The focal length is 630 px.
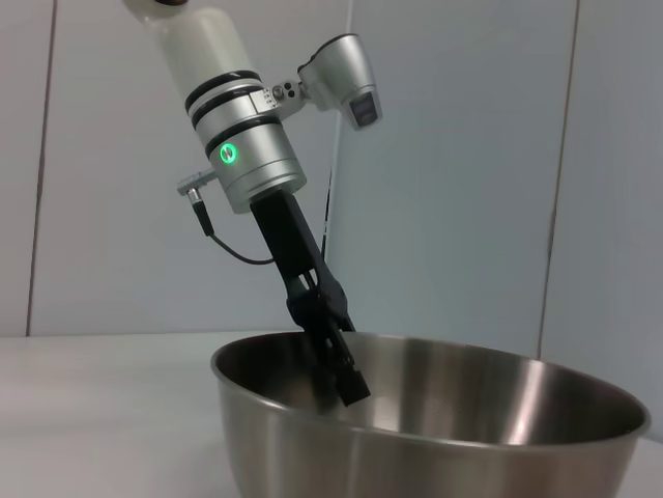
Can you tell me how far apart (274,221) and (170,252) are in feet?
1.569

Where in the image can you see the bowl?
(435, 441)

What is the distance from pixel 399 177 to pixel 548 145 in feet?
0.757

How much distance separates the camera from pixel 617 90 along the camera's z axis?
62.2cm

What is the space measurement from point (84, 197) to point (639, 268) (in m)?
0.622

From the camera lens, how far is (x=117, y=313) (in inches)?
31.79

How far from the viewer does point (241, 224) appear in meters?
0.883

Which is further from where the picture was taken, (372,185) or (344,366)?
(372,185)

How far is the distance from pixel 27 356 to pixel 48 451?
0.271 m

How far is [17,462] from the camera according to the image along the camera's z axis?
412 millimetres

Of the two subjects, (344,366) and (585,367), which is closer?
(344,366)

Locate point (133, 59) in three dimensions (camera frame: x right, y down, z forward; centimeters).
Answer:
(-25.0, -23.2, 77.1)

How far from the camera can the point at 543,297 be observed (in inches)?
27.00

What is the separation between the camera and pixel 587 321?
0.644m

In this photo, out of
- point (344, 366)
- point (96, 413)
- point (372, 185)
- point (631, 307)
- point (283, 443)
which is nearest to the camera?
point (283, 443)

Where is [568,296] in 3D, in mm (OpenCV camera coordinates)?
(241, 48, 662)

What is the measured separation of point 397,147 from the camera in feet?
2.841

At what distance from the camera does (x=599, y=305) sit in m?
0.633
